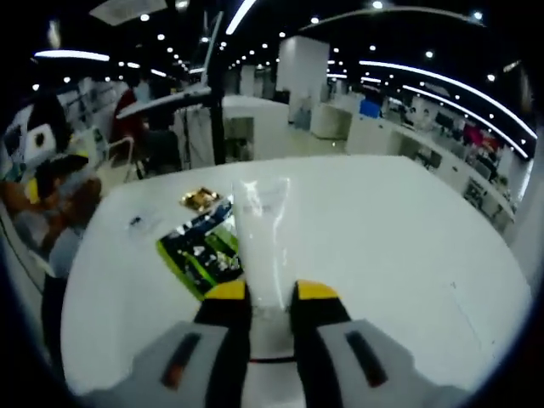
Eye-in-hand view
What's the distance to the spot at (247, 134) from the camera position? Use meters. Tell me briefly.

From where the picture was taken, the spot at (247, 134) is about 1.92 metres away.

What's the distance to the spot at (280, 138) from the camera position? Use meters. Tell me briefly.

From where the picture was taken, the spot at (280, 138) is about 1.95 metres away.

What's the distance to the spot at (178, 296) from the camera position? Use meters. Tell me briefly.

From where the picture was taken, the spot at (178, 296) is about 0.16 metres away.

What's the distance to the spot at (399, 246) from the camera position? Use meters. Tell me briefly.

From where the picture was taken, the spot at (399, 246) is about 0.24 metres away.

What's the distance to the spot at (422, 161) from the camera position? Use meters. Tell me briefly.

From where the picture was taken, the spot at (422, 161) is about 2.17 metres away.

